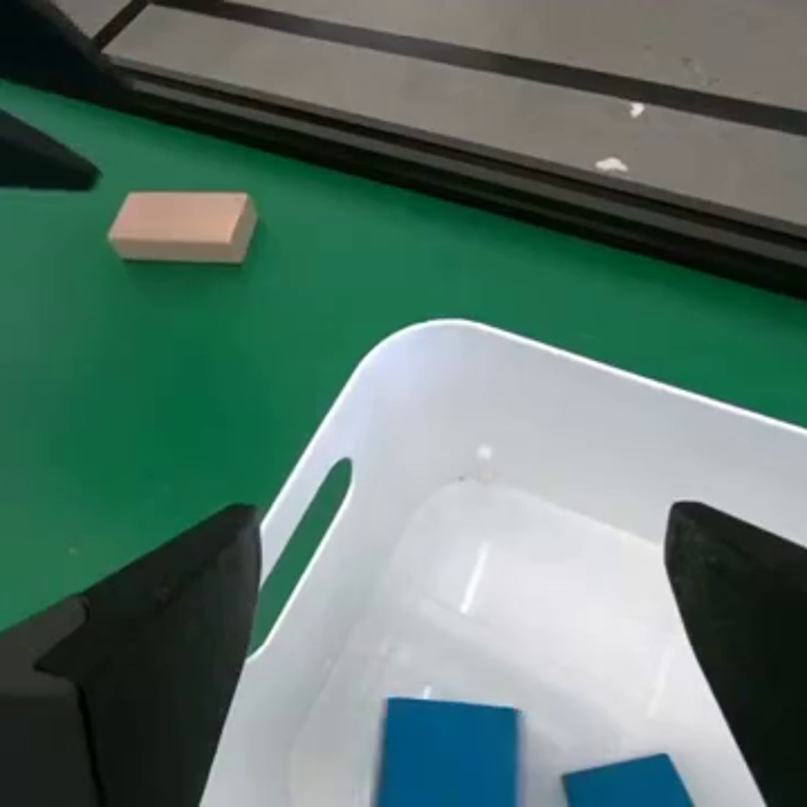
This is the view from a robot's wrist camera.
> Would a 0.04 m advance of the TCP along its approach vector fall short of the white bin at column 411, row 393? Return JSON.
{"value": true}
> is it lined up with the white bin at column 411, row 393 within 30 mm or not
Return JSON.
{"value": true}
